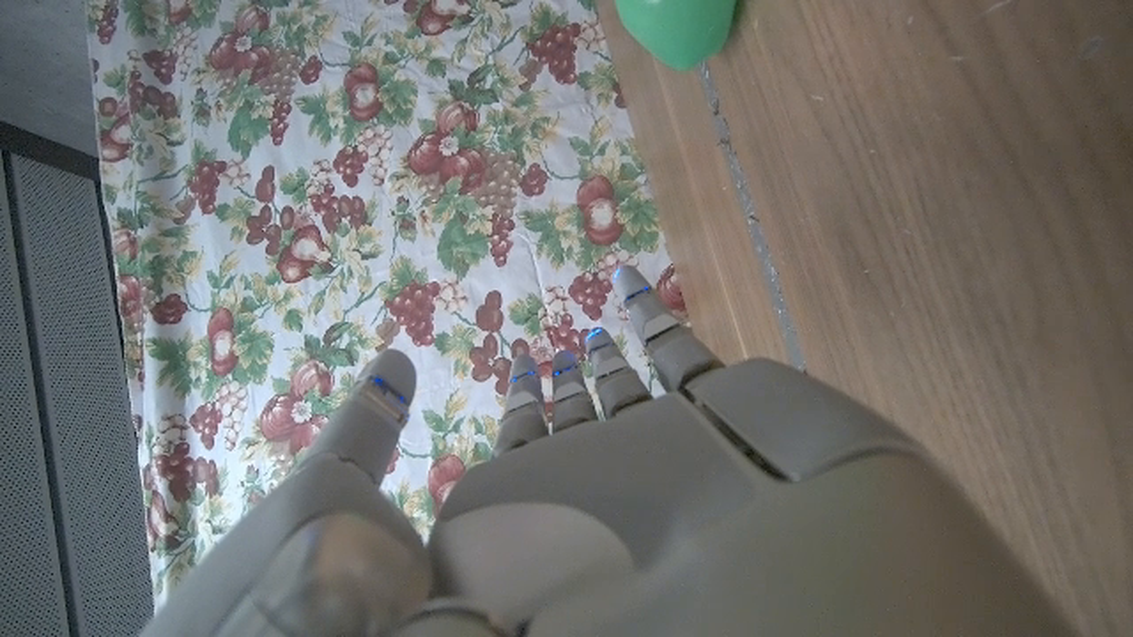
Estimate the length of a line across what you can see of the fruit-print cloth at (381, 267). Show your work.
Actual size ≈ 84.3 cm
Endpoints: (119, 302), (657, 232)
Apparent size = √((657 - 119)² + (302 - 232)²) = 543 px
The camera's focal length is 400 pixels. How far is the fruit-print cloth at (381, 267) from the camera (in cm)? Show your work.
Distance = focal length × actual size / apparent size = 400 × 84.3 / 543 = 62.1 cm
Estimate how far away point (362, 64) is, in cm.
64.0
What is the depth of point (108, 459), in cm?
103.3
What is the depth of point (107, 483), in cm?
101.8
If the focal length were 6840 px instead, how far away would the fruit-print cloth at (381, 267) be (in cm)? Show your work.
Distance = focal length × actual size / apparent size = 6840 × 84.3 / 543 = 1061.9 cm
